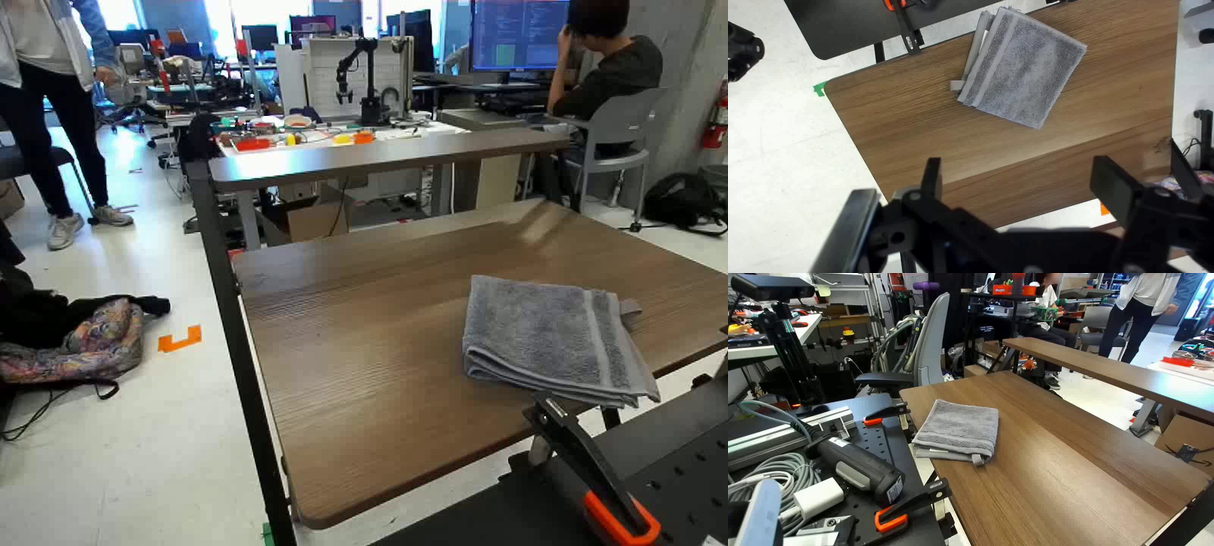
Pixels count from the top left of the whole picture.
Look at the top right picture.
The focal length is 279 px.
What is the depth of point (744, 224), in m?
1.472
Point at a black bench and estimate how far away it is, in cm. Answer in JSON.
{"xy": [845, 26], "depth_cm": 45.8}
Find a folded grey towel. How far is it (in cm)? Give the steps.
Pixel: (1024, 72)
Endpoints: (999, 117), (1045, 24)
Apparent size = √((1045 - 999)² + (117 - 24)²) = 104 px
Actual size ≈ 17.7 cm
Distance from the camera = focal length × actual size / apparent size = 279 × 17.7 / 104 = 47.5 cm
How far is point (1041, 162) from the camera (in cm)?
60.0
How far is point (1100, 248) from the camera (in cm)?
8.8
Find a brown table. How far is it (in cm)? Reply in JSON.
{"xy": [891, 125], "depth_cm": 53.3}
